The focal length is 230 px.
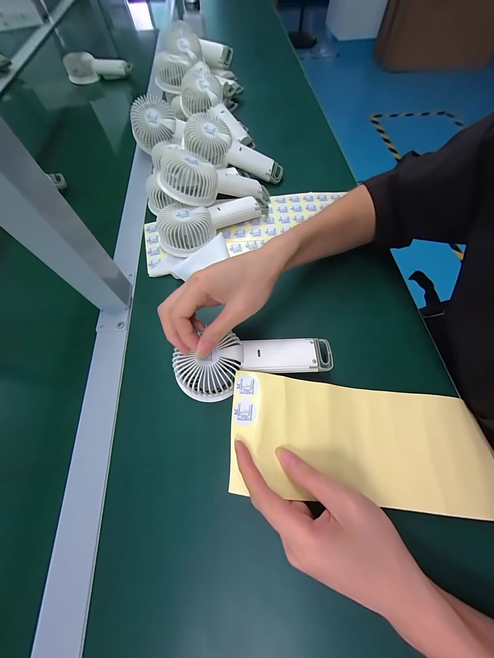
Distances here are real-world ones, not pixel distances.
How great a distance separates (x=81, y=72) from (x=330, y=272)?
0.91 metres

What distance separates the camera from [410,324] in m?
0.29

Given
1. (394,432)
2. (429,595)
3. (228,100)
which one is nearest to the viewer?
(429,595)

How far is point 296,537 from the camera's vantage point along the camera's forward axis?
6.28 inches

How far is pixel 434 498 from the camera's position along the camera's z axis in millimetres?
215

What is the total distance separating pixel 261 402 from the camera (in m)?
0.23

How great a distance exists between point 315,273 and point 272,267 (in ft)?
0.44

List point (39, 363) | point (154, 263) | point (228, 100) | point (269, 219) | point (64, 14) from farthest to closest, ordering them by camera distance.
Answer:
1. point (64, 14)
2. point (39, 363)
3. point (228, 100)
4. point (269, 219)
5. point (154, 263)

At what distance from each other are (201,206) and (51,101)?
1.29m

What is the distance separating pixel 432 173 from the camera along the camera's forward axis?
0.23 m

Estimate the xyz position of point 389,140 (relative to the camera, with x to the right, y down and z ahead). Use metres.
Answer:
(1.079, -1.431, 1.717)

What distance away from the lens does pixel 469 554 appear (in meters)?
0.21

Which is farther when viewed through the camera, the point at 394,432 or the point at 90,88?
the point at 90,88

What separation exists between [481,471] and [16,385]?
948mm

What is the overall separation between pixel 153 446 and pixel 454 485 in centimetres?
57.0

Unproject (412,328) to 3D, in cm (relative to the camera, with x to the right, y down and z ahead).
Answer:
(21.5, -0.1, 29.3)

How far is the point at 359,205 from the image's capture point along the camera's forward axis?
0.927 feet

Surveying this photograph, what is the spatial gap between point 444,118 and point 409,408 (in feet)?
8.55

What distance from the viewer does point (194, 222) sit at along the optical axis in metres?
0.34

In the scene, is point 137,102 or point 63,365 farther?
point 63,365

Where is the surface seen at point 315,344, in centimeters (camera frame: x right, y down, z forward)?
(8.1, 1.9, 26.8)

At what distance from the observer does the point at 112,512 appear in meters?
0.43

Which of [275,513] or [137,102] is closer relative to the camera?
[275,513]
